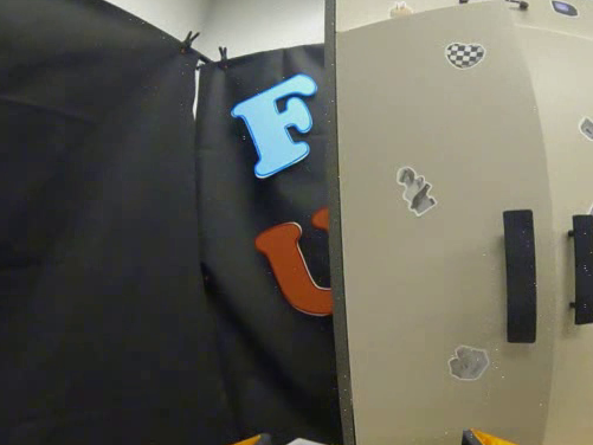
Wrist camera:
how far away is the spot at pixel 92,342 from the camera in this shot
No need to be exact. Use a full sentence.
In camera coordinates, the spot at pixel 92,342 has a depth of 27 in.
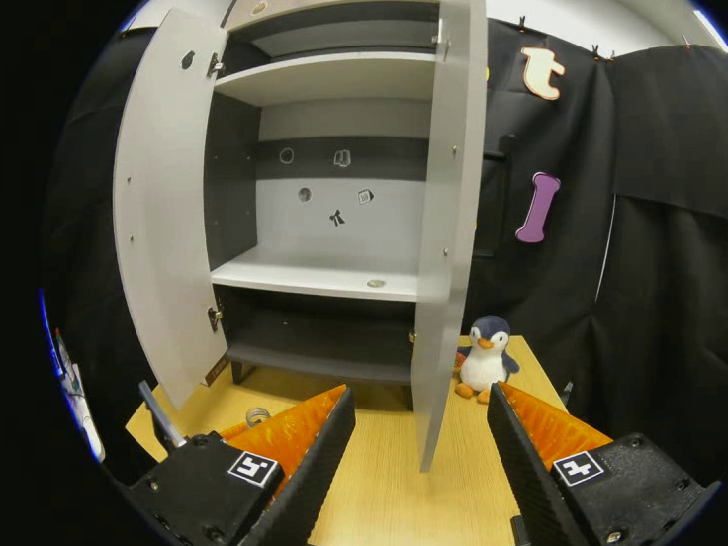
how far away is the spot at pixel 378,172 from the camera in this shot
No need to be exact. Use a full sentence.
In camera coordinates, the spot at pixel 378,172 has a depth of 27 in.
